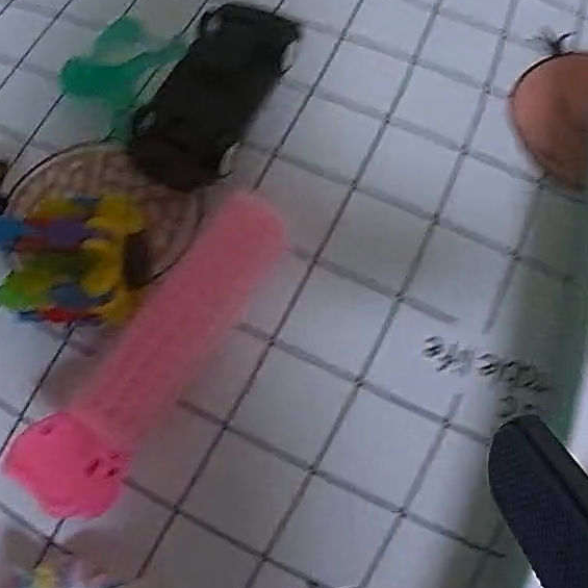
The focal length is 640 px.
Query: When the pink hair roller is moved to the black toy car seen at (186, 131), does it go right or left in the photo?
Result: right
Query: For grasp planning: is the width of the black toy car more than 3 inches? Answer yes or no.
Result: no
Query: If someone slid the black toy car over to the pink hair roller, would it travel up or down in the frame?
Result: down
